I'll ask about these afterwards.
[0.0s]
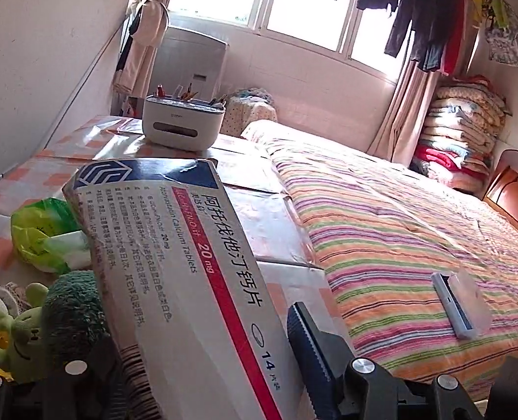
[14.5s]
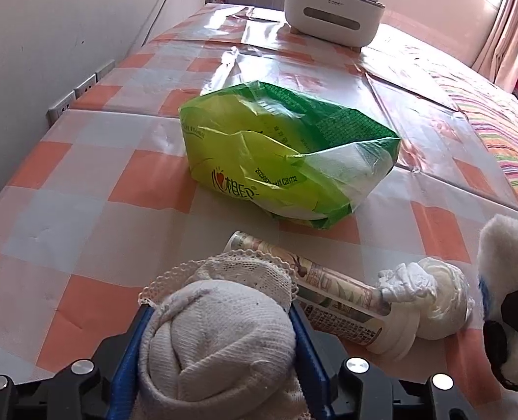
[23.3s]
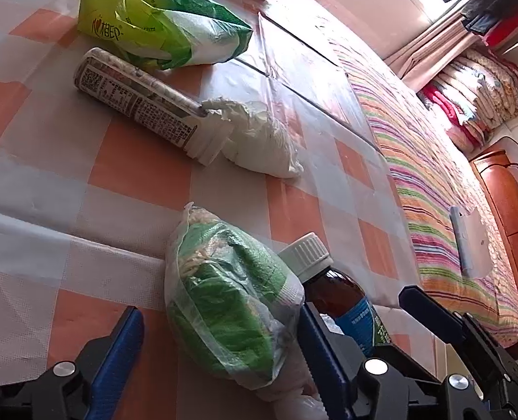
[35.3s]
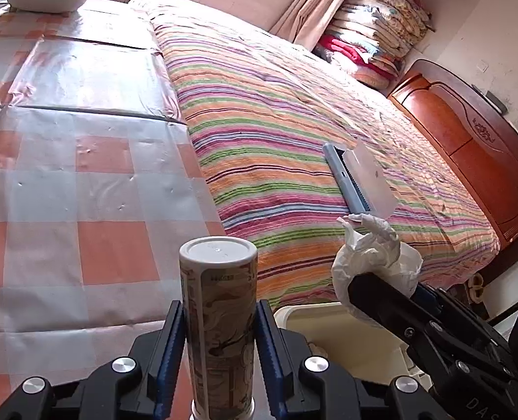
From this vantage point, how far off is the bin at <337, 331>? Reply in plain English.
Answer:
The camera sees the bin at <337, 331> at a depth of 308 mm.
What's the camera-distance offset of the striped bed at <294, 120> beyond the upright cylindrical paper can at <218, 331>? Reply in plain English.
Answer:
Depth-wise, the striped bed at <294, 120> exceeds the upright cylindrical paper can at <218, 331> by 452 mm.
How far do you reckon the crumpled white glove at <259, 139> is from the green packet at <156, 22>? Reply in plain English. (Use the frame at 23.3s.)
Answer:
The straight-line distance between the crumpled white glove at <259, 139> and the green packet at <156, 22> is 109 mm.
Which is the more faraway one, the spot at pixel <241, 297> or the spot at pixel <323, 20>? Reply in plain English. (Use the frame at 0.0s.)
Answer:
Checking the spot at pixel <241, 297> against the spot at pixel <323, 20>, the farther from the camera turns out to be the spot at pixel <323, 20>.
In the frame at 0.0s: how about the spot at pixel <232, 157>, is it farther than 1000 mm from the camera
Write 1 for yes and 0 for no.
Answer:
0
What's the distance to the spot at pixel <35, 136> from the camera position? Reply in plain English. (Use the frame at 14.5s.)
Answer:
In camera coordinates, the spot at pixel <35, 136> has a depth of 405 mm.
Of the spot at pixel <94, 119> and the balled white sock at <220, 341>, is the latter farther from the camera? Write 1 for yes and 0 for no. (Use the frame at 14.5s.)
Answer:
0
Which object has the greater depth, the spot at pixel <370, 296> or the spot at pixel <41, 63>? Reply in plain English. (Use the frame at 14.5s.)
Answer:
Of the spot at pixel <370, 296> and the spot at pixel <41, 63>, the more distant from the viewpoint is the spot at pixel <41, 63>.
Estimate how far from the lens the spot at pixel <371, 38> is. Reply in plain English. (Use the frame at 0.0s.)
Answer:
In camera coordinates, the spot at pixel <371, 38> has a depth of 2393 mm.
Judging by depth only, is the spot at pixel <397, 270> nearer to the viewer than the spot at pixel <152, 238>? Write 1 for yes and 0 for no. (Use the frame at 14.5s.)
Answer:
1
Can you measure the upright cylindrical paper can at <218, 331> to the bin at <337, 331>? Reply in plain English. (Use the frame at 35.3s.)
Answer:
The upright cylindrical paper can at <218, 331> and the bin at <337, 331> sit about 248 mm from each other.
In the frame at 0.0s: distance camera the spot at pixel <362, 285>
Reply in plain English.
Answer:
The distance from the camera to the spot at pixel <362, 285> is 449 mm.
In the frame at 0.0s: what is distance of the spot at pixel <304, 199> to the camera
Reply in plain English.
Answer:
The depth of the spot at pixel <304, 199> is 731 mm.
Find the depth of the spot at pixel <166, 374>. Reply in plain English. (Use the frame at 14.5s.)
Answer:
The distance between the lens and the spot at pixel <166, 374> is 77 mm.
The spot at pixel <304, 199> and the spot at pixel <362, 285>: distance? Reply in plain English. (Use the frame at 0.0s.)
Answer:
The segment joining the spot at pixel <304, 199> and the spot at pixel <362, 285> has a length of 322 mm.
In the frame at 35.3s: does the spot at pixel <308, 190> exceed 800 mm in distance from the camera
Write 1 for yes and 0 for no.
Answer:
0
